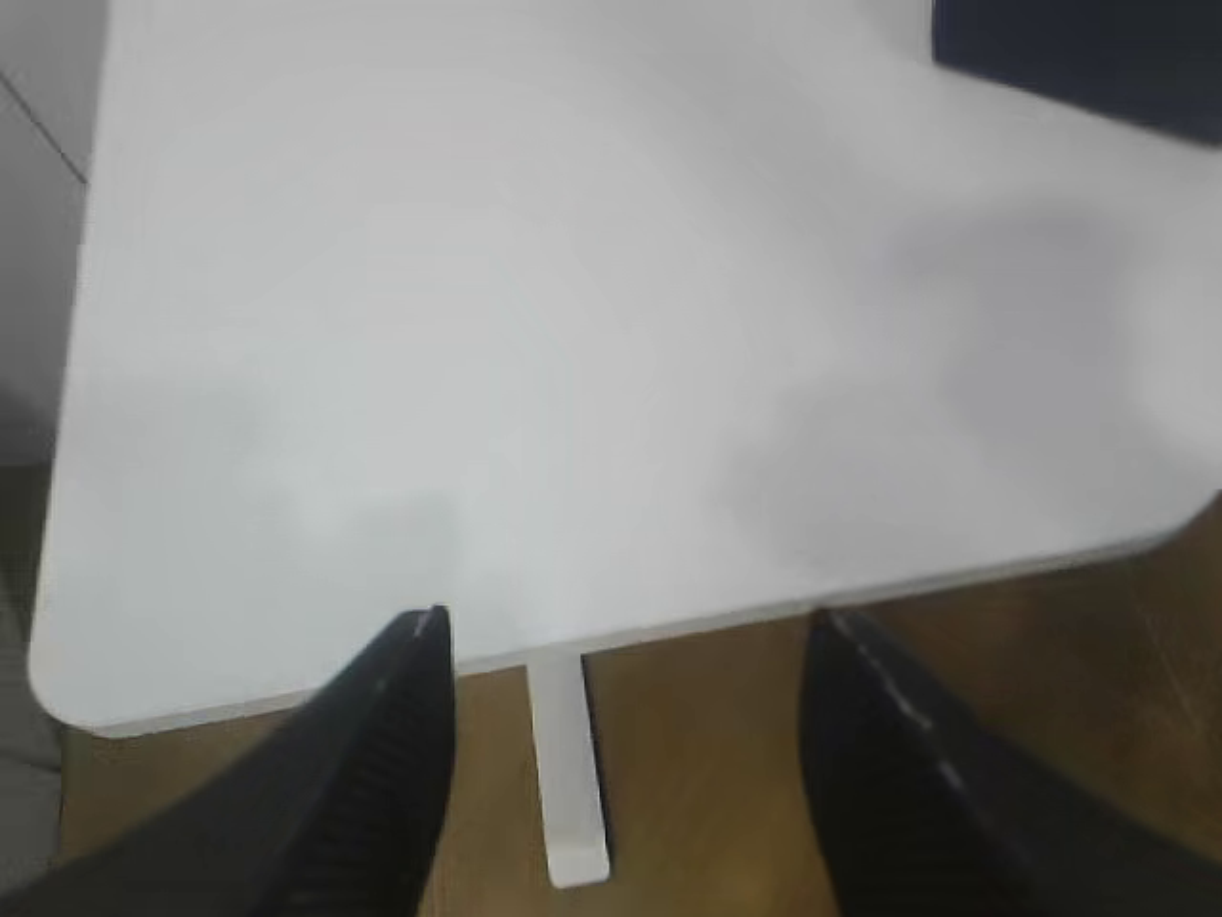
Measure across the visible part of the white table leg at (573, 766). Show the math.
Actual span ≈ 6.1 cm
Opposite edges: (539, 771), (596, 764)
Span in pixels = sqrt((596 - 539)^2 + (771 - 764)^2) = 57 px
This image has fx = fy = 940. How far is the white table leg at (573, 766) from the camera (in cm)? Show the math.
Distance from the camera = focal length * actual span / span in pixels = 940 * 6.1 / 57 = 100.6 cm
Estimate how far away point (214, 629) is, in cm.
33.0
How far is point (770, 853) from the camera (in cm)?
102.4
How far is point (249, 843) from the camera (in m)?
0.069
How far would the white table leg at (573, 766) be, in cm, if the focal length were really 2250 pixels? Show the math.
Distance from the camera = focal length * actual span / span in pixels = 2250 * 6.1 / 57 = 240.8 cm
